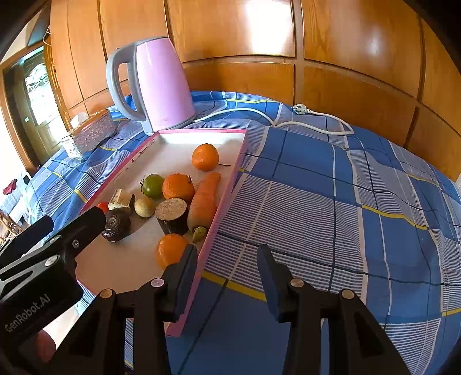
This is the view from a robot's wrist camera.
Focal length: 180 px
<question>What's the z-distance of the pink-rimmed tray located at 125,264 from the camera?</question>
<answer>That's 161 mm.</answer>
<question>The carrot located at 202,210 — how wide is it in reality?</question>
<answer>The carrot located at 202,210: about 27 mm.</answer>
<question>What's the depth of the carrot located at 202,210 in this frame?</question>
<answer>The camera is 170 mm from the carrot located at 202,210.</answer>
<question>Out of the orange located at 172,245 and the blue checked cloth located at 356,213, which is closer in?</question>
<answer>That's the orange.</answer>
